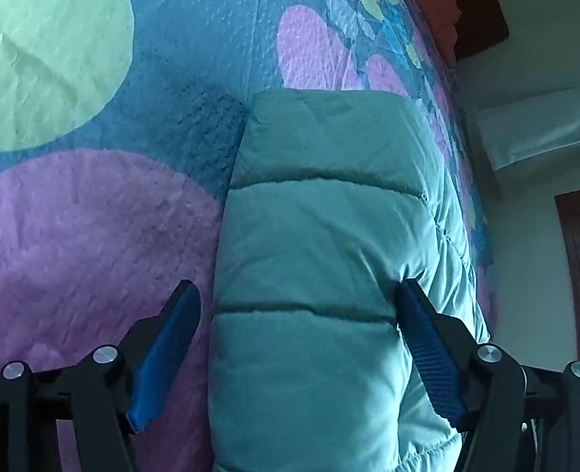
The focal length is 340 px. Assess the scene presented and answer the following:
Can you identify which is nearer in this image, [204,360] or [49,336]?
[49,336]

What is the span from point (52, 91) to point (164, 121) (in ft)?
0.158

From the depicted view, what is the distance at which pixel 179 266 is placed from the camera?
12.3cm

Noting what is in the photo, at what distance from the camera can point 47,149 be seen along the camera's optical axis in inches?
3.24

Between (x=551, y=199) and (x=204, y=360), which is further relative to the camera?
(x=551, y=199)

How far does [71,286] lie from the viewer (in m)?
0.087

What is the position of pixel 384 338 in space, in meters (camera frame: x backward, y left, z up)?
(-0.110, -0.032, -0.035)

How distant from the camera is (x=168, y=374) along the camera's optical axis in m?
0.088

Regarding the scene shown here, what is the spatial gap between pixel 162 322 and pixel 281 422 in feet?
0.166

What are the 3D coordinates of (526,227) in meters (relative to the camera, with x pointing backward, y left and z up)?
(-0.893, -0.743, 0.007)

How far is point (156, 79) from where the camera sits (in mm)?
118

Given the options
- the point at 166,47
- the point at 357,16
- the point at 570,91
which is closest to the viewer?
the point at 166,47

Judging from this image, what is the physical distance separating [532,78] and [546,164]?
643 millimetres

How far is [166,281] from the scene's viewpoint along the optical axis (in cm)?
11.7

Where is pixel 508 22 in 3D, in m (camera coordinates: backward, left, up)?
(-1.260, -1.153, 1.085)

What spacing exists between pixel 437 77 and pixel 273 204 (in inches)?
32.78

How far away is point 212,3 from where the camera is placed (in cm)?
14.7

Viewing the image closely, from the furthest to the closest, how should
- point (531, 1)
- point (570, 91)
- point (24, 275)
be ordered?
point (531, 1) > point (570, 91) > point (24, 275)

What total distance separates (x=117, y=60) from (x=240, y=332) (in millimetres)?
109

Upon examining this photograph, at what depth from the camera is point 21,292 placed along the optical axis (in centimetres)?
7.3

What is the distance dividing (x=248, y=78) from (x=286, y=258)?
10.5 centimetres

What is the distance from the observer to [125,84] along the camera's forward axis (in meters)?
0.107

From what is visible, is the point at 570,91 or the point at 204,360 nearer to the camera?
the point at 204,360
